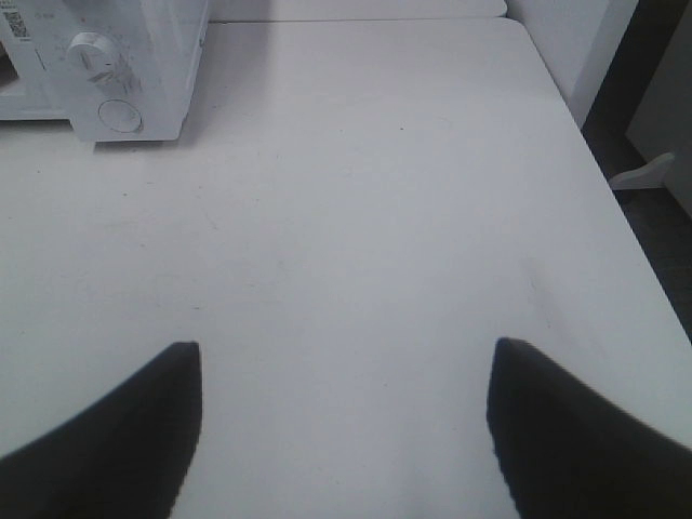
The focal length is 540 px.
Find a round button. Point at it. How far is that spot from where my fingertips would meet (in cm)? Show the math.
Where the fingertips would meet: pixel (346, 379), depth ≈ 12.0 cm
Round button: pixel (119, 114), depth ≈ 48.7 cm
Ahead = object depth - fingertip depth = 48.7 - 12.0 = 36.7 cm
Right of the fingertips ≈ -20.2 cm
Down from the fingertips ≈ -14.3 cm
Straight-line distance = √(ahead² + right² + down²) = √(36.7² + (-20.2)² + (-14.3)²) = 44.3 cm
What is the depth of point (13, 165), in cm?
51.3
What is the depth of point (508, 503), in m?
0.325
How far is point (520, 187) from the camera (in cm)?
50.2
